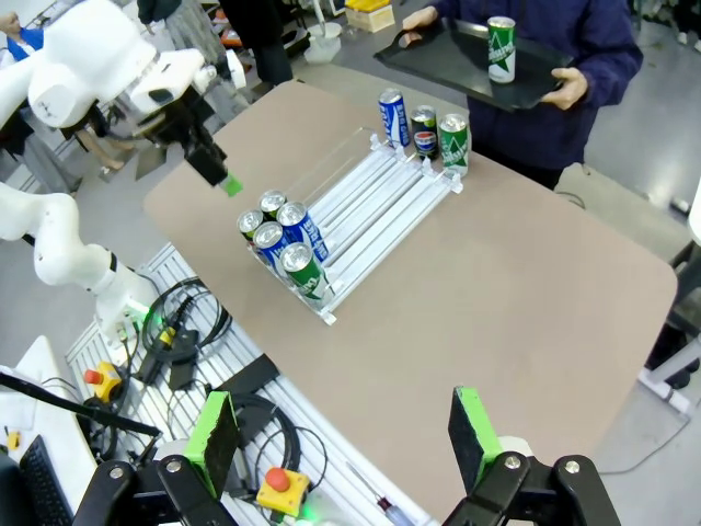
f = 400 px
**Question:** Camera-wise, the spot at pixel <454, 277> or the spot at pixel <173, 192>, which is closer?
(A) the spot at pixel <454, 277> (B) the spot at pixel <173, 192>
**Answer:** A

**Question:** How far into the scene is the spot at pixel <460, 63>, counting from the camera?
(A) 381 mm (B) 204 mm (C) 712 mm (D) 109 mm
**Answer:** C

**Question:** From where this photo was taken, how far away is the spot at pixel <344, 66>?
(A) 1878 mm (B) 4003 mm (C) 2742 mm
**Answer:** C

**Question:** Tell me the distance from the viewpoint to the red stop button at pixel <279, 480>.
(A) 4712 mm (B) 1215 mm (C) 617 mm (D) 2393 mm
**Answer:** C

**Question:** If I drew a straight line from the spot at pixel <145, 335> to the red stop button at pixel <279, 480>, how long would it be?
(A) 543 mm (B) 1161 mm
**Answer:** A

**Question:** Give the depth of the spot at pixel <145, 335> relative to the camera.
(A) 1700 mm (B) 920 mm (C) 498 mm (D) 269 mm
**Answer:** B

**Question:** From this vantage point, how far off is the spot at pixel <13, 340>?
(A) 2256 mm (B) 3227 mm
**Answer:** A

**Question:** Depth estimate for the spot at pixel <446, 299>, please.
(A) 661 mm (B) 63 mm (C) 302 mm (D) 138 mm
**Answer:** A

